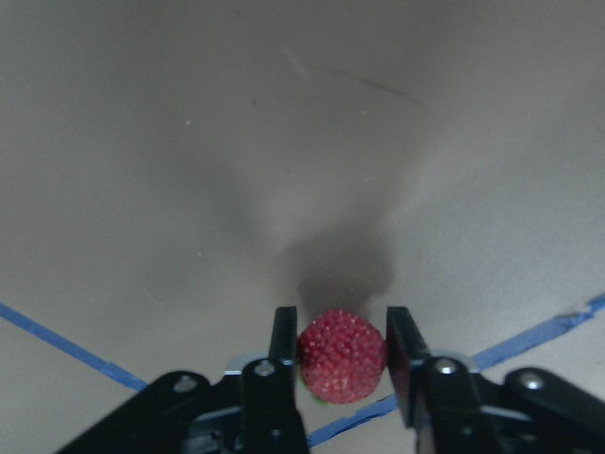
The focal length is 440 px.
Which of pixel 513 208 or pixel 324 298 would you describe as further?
pixel 324 298

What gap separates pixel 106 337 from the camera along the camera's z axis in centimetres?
19.2

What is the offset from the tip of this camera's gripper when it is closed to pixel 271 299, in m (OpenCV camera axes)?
(-0.026, -0.011, 0.008)

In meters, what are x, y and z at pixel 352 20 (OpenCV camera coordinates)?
(0.010, -0.050, 0.107)

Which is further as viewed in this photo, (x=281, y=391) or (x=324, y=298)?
(x=324, y=298)

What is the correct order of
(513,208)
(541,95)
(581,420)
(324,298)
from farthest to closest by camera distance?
1. (324,298)
2. (513,208)
3. (541,95)
4. (581,420)

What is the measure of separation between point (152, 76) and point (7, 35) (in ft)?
0.132

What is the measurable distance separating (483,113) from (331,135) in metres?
0.041

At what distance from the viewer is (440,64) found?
111 mm

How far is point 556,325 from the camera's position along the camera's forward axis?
6.26 inches

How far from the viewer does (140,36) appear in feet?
0.378

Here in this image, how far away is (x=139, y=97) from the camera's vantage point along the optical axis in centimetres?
12.5

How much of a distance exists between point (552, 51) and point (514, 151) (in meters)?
0.027

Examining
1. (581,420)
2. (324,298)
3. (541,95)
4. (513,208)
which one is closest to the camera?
(581,420)

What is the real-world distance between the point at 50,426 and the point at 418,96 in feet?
0.856

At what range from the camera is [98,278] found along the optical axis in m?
0.170

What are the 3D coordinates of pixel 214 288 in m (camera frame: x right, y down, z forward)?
(-0.036, 0.024, 0.167)

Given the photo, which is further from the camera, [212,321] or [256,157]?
[212,321]

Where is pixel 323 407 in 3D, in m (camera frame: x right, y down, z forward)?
(0.006, 0.083, 0.203)

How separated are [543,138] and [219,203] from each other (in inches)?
3.82

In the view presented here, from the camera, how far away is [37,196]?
150mm

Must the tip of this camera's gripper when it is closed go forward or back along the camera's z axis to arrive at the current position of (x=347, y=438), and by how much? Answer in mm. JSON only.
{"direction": "forward", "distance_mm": 59}

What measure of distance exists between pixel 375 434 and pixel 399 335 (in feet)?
0.350

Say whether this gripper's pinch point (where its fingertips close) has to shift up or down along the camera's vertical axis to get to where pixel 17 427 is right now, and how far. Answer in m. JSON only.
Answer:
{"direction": "down", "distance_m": 0.076}

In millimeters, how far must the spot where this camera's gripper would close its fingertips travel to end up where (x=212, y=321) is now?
54

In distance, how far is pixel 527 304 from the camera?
6.08 inches

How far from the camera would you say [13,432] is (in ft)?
0.838
